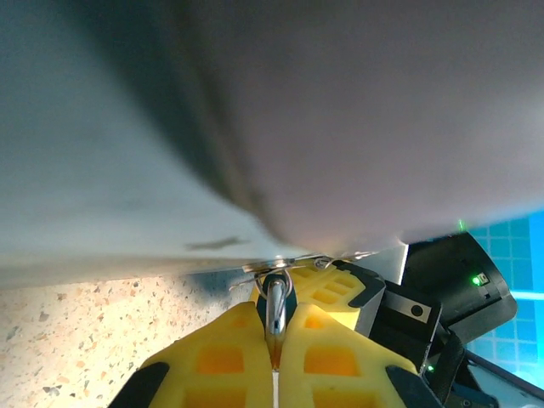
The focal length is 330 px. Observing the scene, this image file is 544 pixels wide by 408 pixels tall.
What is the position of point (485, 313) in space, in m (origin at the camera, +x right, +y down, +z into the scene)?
(0.156, 0.080, 0.239)

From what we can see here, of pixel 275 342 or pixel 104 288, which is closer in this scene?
pixel 275 342

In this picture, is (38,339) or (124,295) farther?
(124,295)

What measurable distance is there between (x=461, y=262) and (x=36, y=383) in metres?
0.249

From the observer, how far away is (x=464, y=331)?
0.799 feet

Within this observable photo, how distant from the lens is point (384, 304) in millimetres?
188

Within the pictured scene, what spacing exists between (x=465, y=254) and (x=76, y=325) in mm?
242

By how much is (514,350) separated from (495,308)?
1.536 feet

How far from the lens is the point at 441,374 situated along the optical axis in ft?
0.756

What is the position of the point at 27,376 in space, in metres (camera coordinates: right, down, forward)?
(-0.066, 0.047, 0.089)

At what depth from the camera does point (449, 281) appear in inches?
9.22

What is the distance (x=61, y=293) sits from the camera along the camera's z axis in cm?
10.0

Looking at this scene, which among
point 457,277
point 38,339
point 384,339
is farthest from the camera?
point 457,277

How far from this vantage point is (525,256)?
58.9 centimetres

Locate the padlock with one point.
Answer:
[276,298]

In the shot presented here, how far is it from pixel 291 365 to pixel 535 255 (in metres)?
0.706

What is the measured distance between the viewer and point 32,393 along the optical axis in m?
0.091

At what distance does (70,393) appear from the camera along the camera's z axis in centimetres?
10.3
